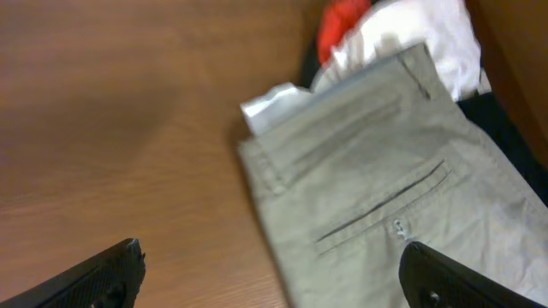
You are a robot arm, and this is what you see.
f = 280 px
Hey, is the cloth at (378, 174) within 0.14 m of your fingertips right now? Answer: nope
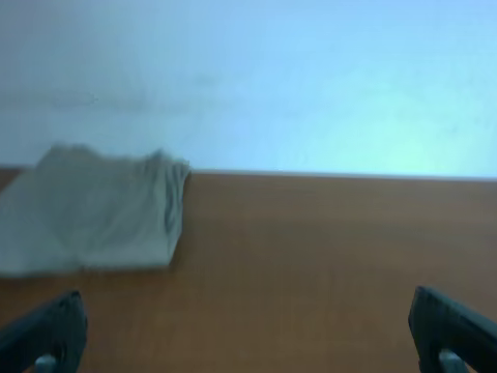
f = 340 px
Hey, is the cloth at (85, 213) within 0.91 m of your fingertips right now? Answer: yep
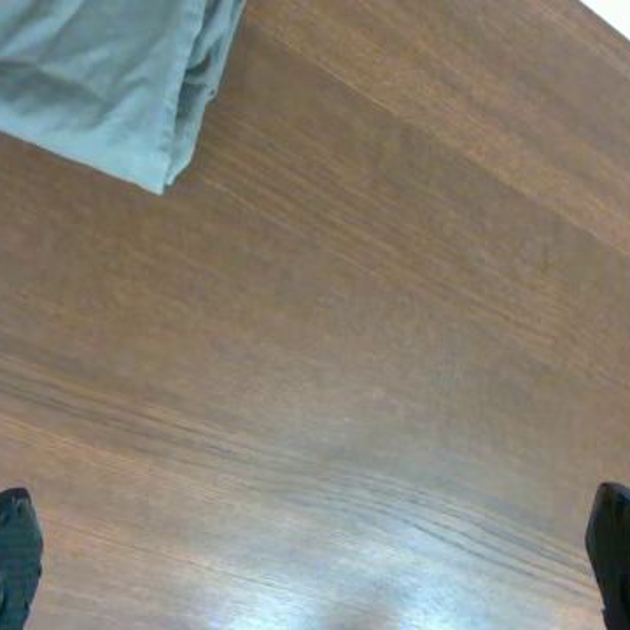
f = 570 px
Hey, is the cloth at (84, 72) within 0.7 m of your fingertips right now? Answer: yep
